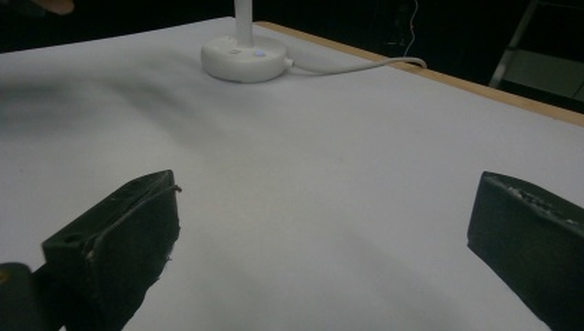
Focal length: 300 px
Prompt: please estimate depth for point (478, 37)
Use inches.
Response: ~58.4 in

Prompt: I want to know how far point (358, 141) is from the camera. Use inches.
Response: ~11.3 in

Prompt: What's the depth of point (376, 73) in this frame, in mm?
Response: ~426 mm

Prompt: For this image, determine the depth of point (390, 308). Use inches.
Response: ~6.4 in

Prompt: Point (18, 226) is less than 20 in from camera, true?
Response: Yes

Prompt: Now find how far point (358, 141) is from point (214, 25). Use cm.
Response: ~43.8 cm

